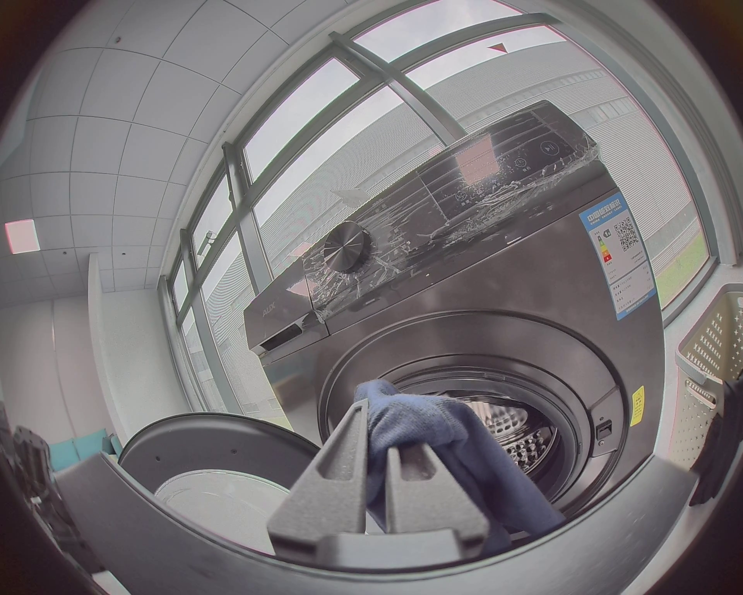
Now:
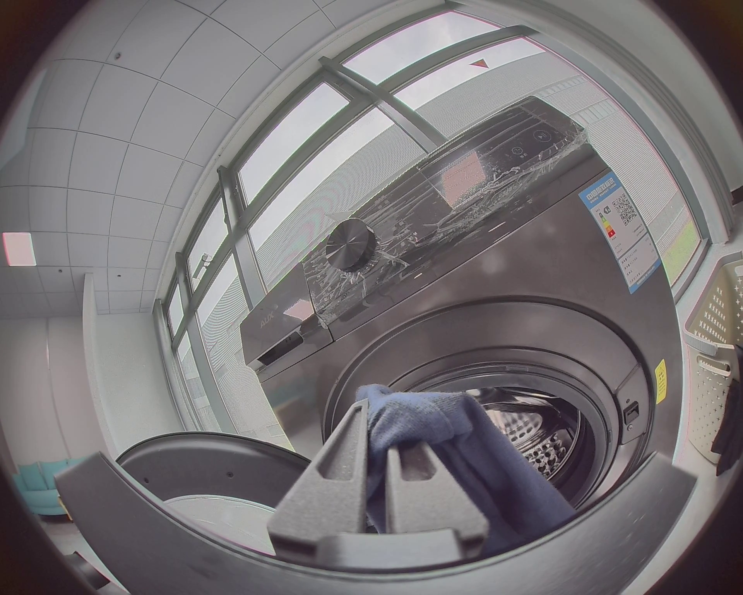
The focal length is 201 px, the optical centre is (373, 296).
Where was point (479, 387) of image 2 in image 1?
[457, 388]
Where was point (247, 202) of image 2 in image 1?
[253, 180]
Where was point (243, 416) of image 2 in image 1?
[244, 389]
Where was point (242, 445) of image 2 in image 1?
[244, 424]
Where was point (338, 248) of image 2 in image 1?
[334, 250]
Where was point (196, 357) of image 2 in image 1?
[200, 332]
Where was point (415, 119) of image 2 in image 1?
[426, 100]
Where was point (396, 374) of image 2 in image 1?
[384, 369]
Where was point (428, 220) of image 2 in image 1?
[422, 230]
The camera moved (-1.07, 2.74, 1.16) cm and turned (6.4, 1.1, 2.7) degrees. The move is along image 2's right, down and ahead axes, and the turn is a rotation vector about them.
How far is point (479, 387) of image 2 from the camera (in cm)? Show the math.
Same point in image 1: (457, 388)
Lens distortion: too large to triangulate
Depth ~ 17.5 cm
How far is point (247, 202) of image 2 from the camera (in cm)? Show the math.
Same point in image 1: (253, 180)
Lens distortion: too large to triangulate
Depth ~ 154.4 cm
